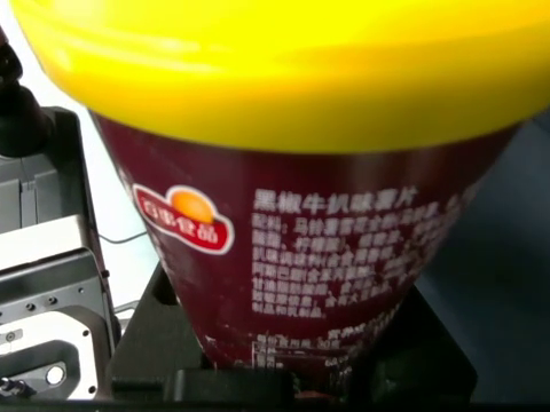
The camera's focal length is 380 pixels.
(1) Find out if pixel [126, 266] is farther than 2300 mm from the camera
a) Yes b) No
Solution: b)
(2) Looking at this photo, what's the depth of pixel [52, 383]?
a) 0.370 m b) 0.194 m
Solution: a)
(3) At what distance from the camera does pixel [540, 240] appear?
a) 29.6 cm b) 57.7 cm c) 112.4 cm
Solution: a)
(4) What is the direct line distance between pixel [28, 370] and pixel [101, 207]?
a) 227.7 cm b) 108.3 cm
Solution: b)
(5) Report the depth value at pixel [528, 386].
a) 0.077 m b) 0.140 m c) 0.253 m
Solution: c)
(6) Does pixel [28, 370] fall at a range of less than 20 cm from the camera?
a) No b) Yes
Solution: a)
